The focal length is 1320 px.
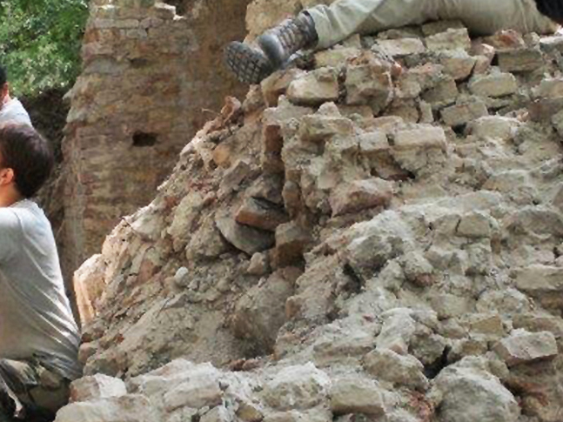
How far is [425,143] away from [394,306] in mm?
812

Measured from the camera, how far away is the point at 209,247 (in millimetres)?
5236

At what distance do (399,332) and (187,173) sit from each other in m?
2.42

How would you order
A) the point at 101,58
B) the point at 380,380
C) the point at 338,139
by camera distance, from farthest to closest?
the point at 101,58 > the point at 338,139 > the point at 380,380

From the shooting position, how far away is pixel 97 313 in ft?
19.2

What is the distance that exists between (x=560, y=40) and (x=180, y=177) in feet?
6.35

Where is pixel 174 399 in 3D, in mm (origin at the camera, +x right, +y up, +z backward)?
(-297, -523, -3652)

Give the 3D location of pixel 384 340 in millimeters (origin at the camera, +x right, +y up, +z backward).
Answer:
(294, -373, -3841)

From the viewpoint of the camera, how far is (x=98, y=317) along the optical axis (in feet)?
18.8

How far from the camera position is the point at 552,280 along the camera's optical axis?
4.09m

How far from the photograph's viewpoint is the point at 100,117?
10.7 metres

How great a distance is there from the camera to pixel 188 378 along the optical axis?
3.75m

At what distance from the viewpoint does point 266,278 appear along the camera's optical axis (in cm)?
485

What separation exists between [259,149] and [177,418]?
76.5 inches

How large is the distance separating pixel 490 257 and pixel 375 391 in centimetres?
76

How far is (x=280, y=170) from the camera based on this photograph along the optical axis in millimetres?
5053

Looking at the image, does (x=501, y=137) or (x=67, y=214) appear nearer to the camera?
(x=501, y=137)

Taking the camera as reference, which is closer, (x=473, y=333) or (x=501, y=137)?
(x=473, y=333)

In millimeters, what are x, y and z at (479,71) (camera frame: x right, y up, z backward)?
(729, 514, -4930)

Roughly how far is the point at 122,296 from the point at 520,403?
2.34m

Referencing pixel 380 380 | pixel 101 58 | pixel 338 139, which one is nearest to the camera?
pixel 380 380

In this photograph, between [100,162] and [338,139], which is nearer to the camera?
[338,139]

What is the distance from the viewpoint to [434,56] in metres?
4.97
